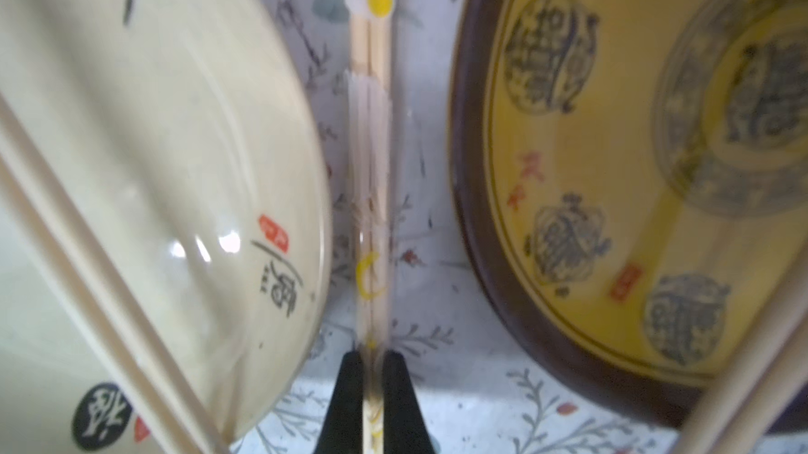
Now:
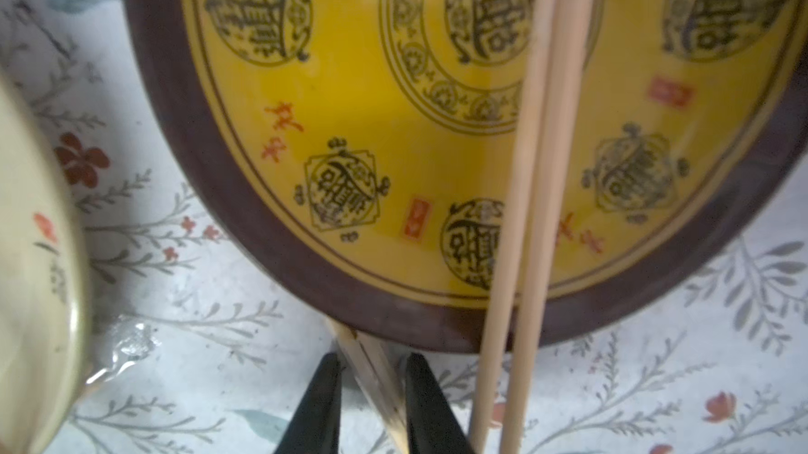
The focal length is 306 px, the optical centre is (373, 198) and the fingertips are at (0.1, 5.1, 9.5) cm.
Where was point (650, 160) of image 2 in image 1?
out of view
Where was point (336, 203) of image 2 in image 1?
[556, 257]
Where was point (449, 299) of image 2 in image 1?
[642, 367]
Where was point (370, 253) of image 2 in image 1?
[578, 310]
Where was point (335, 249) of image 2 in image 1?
[550, 303]
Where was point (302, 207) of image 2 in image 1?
[528, 258]
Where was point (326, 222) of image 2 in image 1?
[545, 275]
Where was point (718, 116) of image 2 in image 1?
out of view
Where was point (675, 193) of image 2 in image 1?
out of view
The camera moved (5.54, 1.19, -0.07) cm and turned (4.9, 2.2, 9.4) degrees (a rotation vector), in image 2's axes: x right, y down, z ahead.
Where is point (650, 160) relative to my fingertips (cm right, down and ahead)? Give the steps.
In image 1: out of view, so can't triangulate
Depth by eye ≈ 8.1 cm
Right of the camera = (x − centre x) × depth / focal length = (650 − 373) × 8.1 / 306 = 7.3 cm
Down from the camera = (y − centre y) × depth / focal length = (160 − 198) × 8.1 / 306 = -1.0 cm
From the fingertips = (right, down, depth) − fingertips = (7.3, -1.0, 8.1) − (0.1, 5.1, 9.5) = (7.2, -6.1, -1.4) cm
Would the fingertips close on that exact spot? no
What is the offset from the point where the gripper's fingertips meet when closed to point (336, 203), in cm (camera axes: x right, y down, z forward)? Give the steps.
In image 1: (556, 257)
Lens distortion: small
Corrected for the turn = (556, 257) rotated by (-4.9, -2.2, -9.4) degrees = (552, 253)
Disparity in x = 552 − 336 = 216 px
Pixels from centre = 552 − 373 = 179 px
Depth = (focal length × move right − pixels from centre × move ahead) / disparity = (306 × 5.54 − 179 × (-0.07)) / 216 = (1695.24 − (-12.53)) / 216 = 1707.77 / 216 = 7.9 cm
Right of the camera = (x − centre x) × depth / focal length = (336 − 373) × 7.9 / 306 = -1.0 cm
Down from the camera = (y − centre y) × depth / focal length = (203 − 198) × 7.9 / 306 = 0.1 cm
From the fingertips = (right, down, depth) − fingertips = (-1.0, 0.1, 7.9) − (0.1, 5.1, 9.5) = (-1.1, -5.0, -1.6) cm
Would the fingertips close on that exact spot? no
